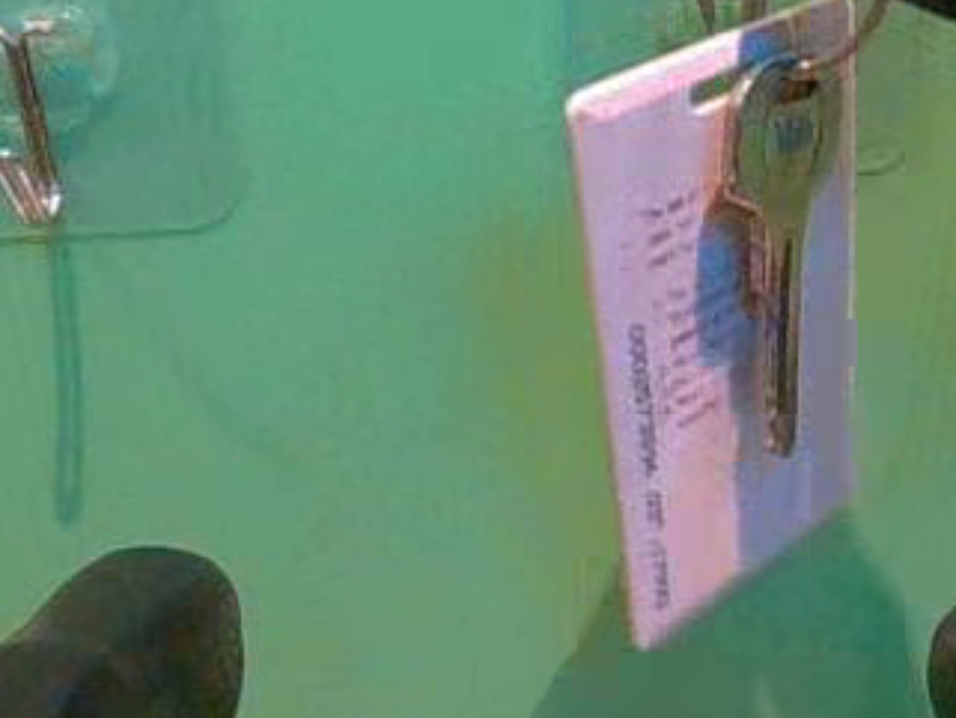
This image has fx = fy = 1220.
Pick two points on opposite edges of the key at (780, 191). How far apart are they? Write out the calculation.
Real size ≈ 5.3 cm
Endpoints: (765, 435), (789, 57)
Apparent size = √((789 − 765)² + (435 − 57)²) = 379 px
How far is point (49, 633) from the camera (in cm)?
8.1
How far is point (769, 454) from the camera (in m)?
0.181
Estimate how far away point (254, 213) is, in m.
0.181
